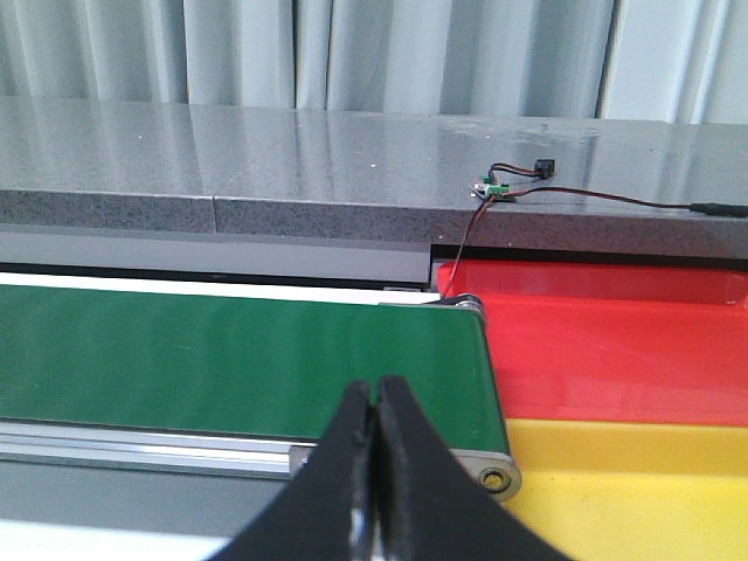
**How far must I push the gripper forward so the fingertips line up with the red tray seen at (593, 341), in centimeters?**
36.4

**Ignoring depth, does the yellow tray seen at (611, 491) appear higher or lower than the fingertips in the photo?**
lower

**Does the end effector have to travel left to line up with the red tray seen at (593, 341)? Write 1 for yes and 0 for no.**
0

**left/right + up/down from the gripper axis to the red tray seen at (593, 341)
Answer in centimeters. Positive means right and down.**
[19.3, 17.3]

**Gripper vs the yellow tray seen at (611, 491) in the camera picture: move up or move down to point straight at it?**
down

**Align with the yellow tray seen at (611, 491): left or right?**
right

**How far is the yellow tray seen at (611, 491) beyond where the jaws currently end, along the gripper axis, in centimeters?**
18.6

